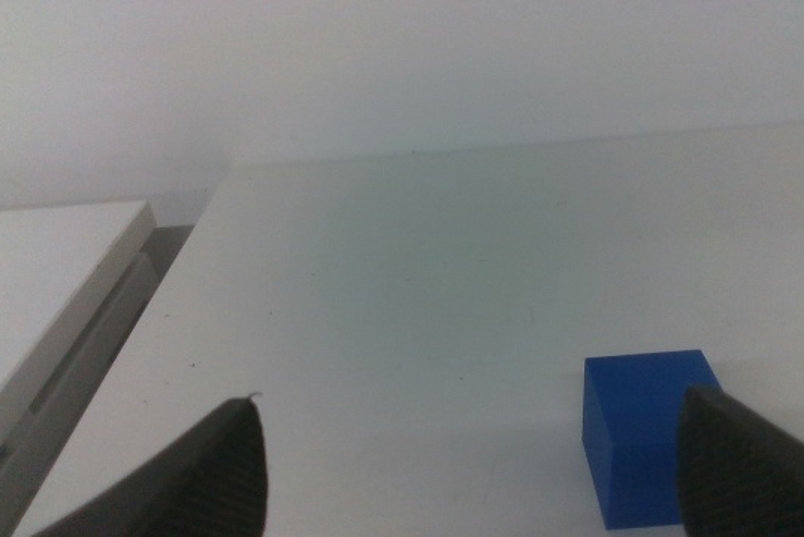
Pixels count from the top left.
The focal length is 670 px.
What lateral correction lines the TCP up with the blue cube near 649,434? About 2.8 in to the right.
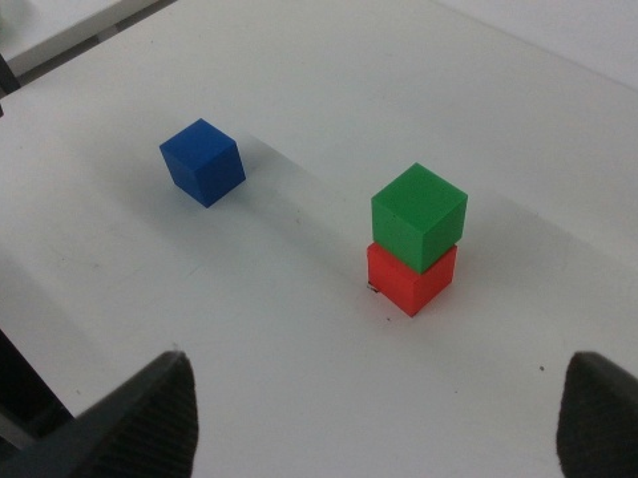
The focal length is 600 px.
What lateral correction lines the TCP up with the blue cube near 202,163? About 5.2 in to the left.
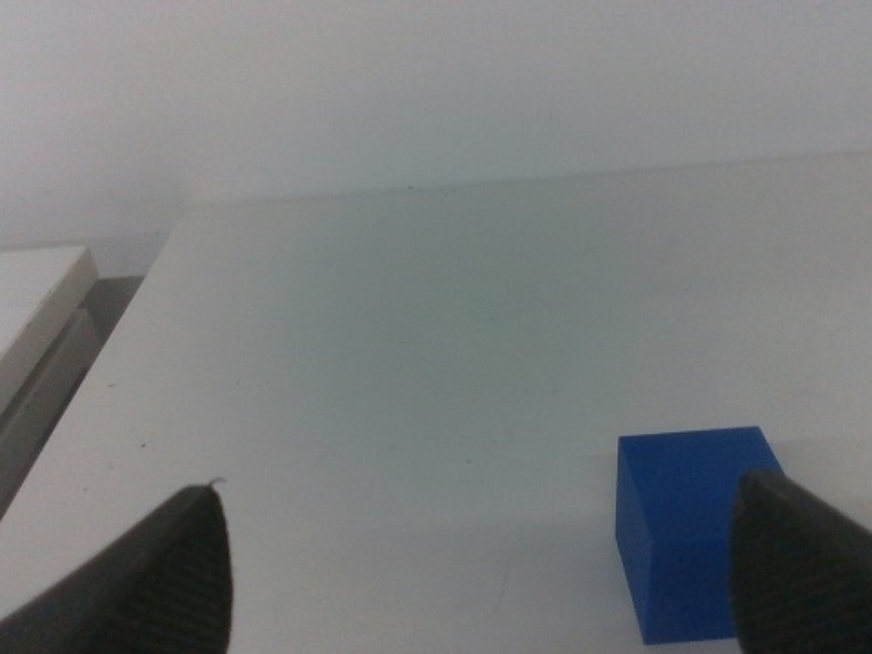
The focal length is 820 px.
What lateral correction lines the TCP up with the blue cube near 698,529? About 2.8 in to the right.
